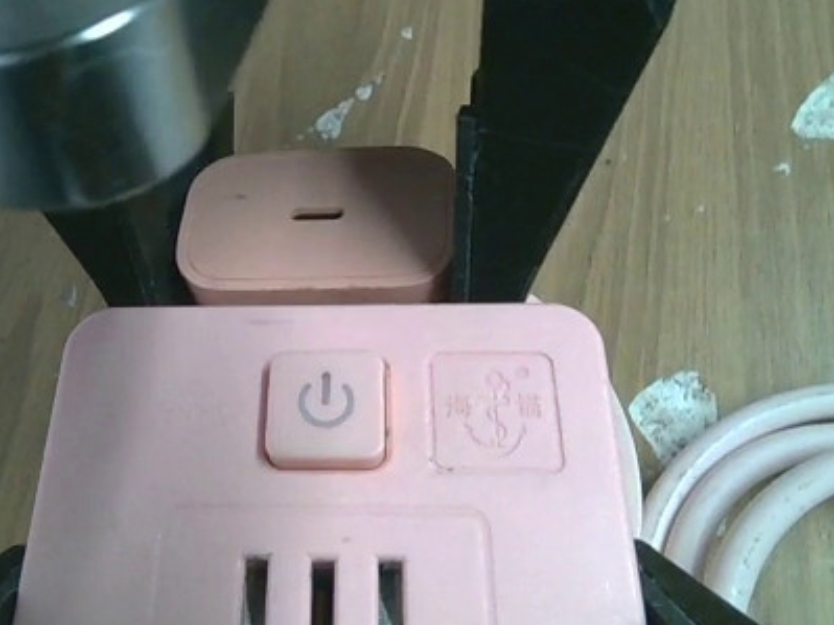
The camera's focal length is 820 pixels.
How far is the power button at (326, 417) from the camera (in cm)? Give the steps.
True size ≈ 1.2 cm
Opposite edges: (326, 352), (326, 469)
Apparent size = 469 - 352 = 117 px
Distance = focal length * true size / apparent size = 820 * 1.2 / 117 = 8.4 cm
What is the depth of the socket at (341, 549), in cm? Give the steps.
True size ≈ 5.8 cm
Opposite edges: (28, 549), (632, 549)
Apparent size = 632 - 28 = 604 px
Distance = focal length * true size / apparent size = 820 * 5.8 / 604 = 7.9 cm
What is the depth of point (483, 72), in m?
0.092
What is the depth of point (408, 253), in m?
0.116
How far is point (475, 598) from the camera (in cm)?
7.4
